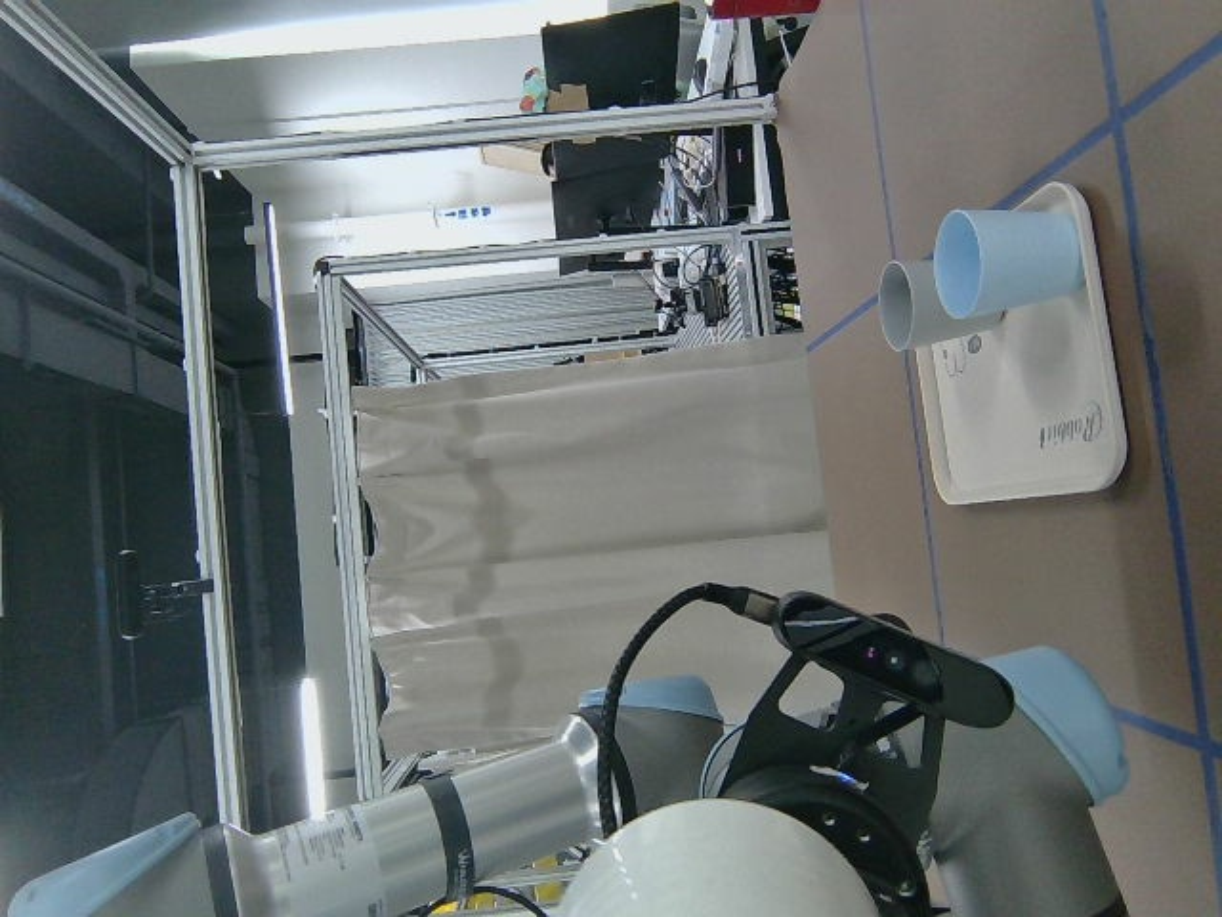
To pick up the blue cup seen at (x=999, y=258), how wide is it across? About 2.6in.
